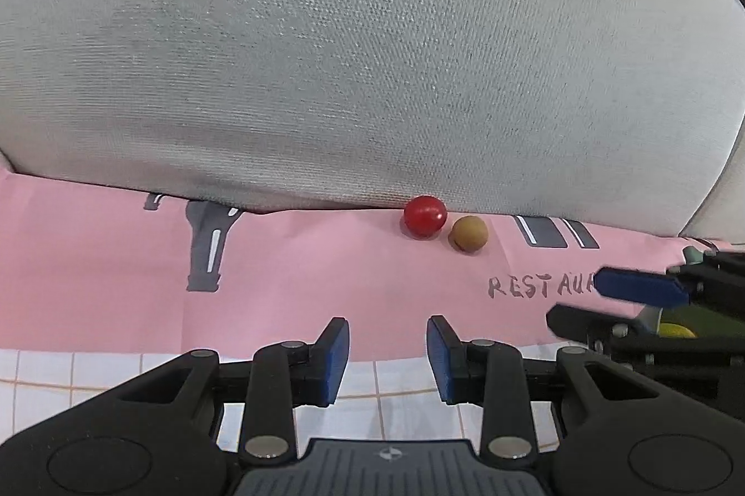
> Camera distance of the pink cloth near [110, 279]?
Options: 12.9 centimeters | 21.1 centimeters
21.1 centimeters
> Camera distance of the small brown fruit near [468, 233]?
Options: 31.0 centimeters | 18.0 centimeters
31.0 centimeters
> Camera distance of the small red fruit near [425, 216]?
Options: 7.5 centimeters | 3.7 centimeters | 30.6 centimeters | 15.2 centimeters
30.6 centimeters
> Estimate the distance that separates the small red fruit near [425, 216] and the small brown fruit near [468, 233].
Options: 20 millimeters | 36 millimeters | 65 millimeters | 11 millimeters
36 millimeters
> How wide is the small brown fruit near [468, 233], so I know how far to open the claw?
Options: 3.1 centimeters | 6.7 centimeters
3.1 centimeters
